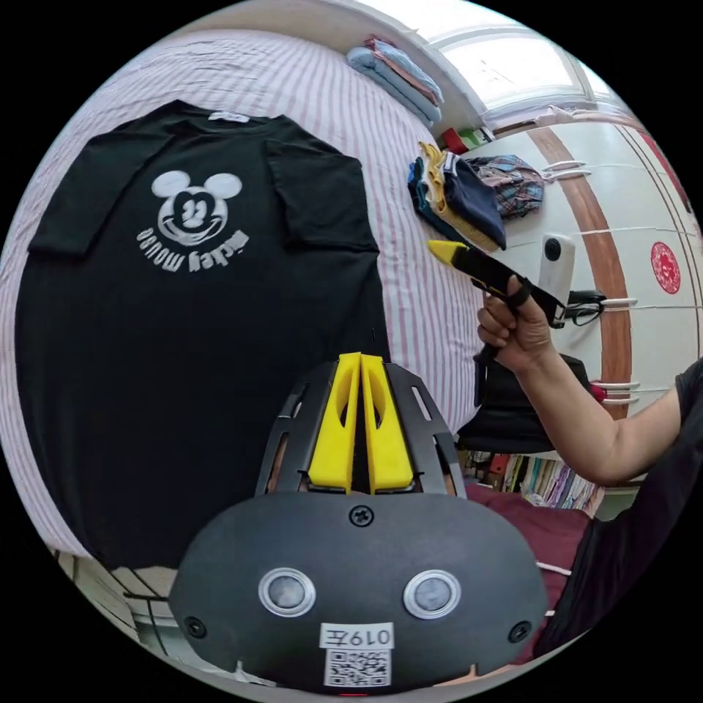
> What's the camera depth reading for the spot at pixel (x=381, y=443)? Tell me briefly.
Depth: 7.2cm.
> I'd like the distance from the camera to the spot at pixel (x=458, y=183). Tell me briefly.
Estimated at 33.9cm.
> distance camera the spot at pixel (x=479, y=226)
Tell me briefly.
It's roughly 40.8cm from the lens.
> How far from the camera would you say the spot at pixel (x=204, y=485) is? Tell me briefly.
15.3cm or so.
> Estimate the distance from the camera to the spot at pixel (x=356, y=299). Tell me briefly.
It's 28.0cm away.
> Estimate how far from the lens the spot at pixel (x=316, y=441) is. Tell me briefly.
I'd estimate 7.3cm.
> Would you say the spot at pixel (x=521, y=433) lies more than 48cm from where the camera is? Reply YES or NO.
YES
> What's the straight distance from the spot at pixel (x=458, y=183) over to the spot at pixel (x=381, y=443)? Tell me briefly.
roughly 55.6cm
